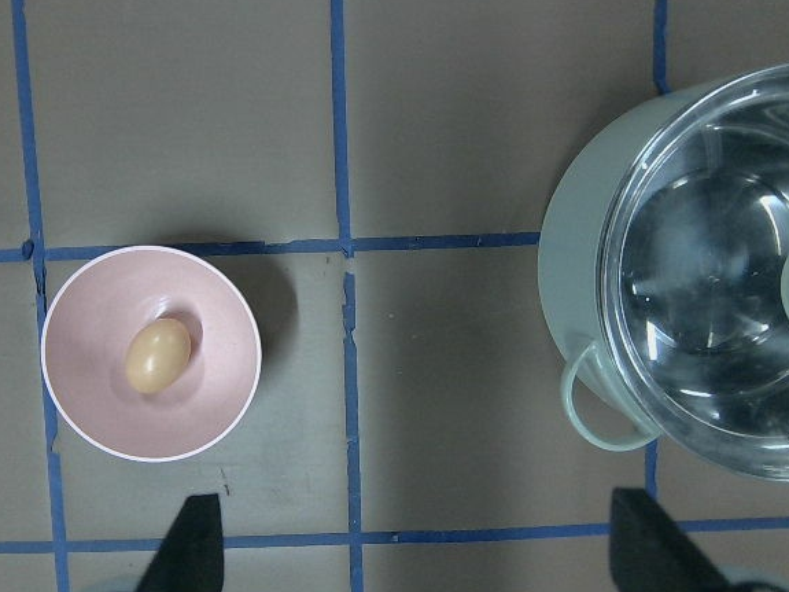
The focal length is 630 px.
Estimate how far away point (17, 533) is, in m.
0.510
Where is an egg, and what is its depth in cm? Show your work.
Pixel: (157, 357)
Edges: (130, 384), (185, 329)
Apparent size = √((185 - 130)² + (384 - 329)²) = 78 px
Real size ≈ 5.7 cm
Depth = focal length · real size / apparent size = 630 · 5.7 / 78 = 46.0 cm
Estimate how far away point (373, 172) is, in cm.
48.6
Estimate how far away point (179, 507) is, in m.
0.510
